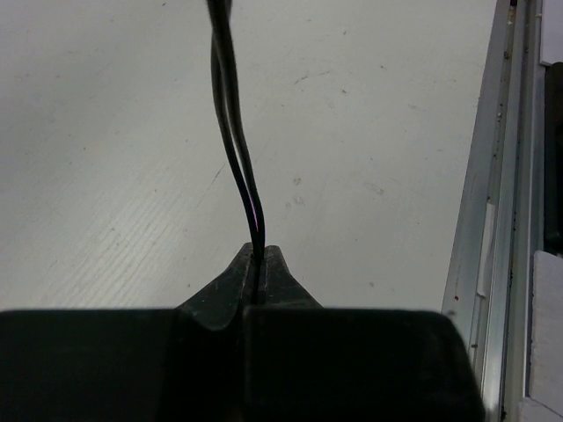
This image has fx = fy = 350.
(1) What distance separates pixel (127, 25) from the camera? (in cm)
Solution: It's 30.6 centimeters away.
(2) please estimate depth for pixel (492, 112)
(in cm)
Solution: I'd say 28.3 centimeters.
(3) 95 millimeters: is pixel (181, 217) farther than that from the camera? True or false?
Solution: True.
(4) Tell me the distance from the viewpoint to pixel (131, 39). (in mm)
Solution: Around 296 millimeters.
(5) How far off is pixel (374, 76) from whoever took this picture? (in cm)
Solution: About 29.1 centimeters from the camera.
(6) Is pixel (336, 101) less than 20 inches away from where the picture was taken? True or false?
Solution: True.
